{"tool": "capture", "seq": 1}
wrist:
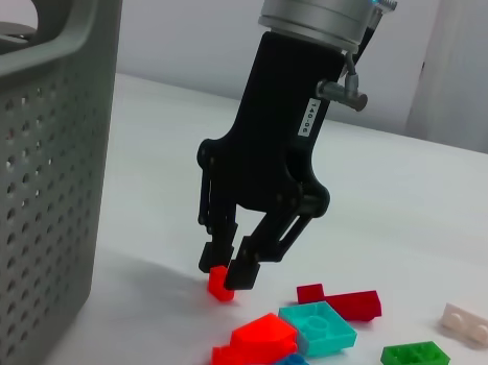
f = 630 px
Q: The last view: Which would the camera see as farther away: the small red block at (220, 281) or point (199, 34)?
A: point (199, 34)
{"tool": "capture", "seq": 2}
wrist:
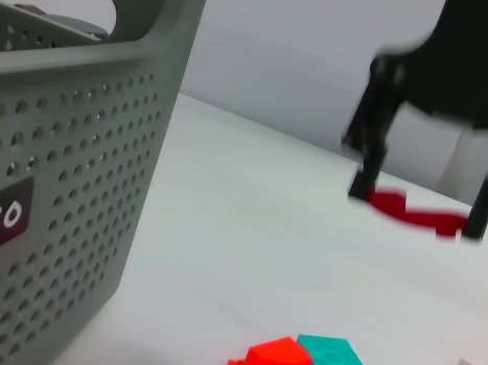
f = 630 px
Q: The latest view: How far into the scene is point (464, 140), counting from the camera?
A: around 80.6 cm
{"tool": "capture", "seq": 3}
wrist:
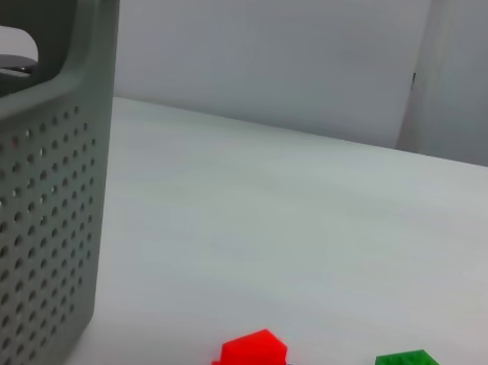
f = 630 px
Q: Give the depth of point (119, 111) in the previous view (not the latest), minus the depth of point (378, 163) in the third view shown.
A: -47.2 cm
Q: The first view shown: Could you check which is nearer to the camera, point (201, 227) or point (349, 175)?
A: point (201, 227)
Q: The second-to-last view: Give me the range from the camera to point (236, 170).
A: around 63.6 cm
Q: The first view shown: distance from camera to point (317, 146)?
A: around 68.1 cm
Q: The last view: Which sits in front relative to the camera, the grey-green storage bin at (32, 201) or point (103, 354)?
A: the grey-green storage bin at (32, 201)
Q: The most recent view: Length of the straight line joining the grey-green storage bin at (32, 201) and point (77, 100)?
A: around 5.1 cm
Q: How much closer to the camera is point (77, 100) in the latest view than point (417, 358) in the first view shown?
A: 6.5 cm
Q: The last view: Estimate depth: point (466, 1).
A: around 77.6 cm
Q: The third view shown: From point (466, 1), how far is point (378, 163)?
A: around 22.6 cm
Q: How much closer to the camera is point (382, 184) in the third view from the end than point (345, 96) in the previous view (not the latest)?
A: 21.8 cm
